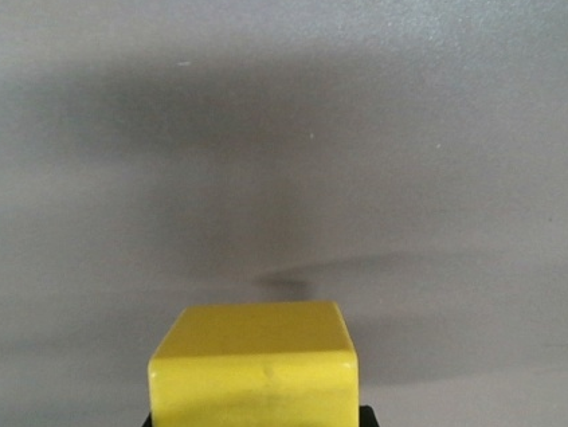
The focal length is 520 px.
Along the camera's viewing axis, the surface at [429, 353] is 19.5 cm out.
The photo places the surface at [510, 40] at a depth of 16.1 cm.
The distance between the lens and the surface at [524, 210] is 17.6 cm.
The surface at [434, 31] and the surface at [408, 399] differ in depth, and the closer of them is the surface at [434, 31].
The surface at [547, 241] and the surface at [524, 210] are 1.5 cm apart.
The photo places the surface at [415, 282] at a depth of 18.6 cm.
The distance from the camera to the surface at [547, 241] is 17.9 cm.
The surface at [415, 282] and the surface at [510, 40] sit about 8.5 cm from each other.
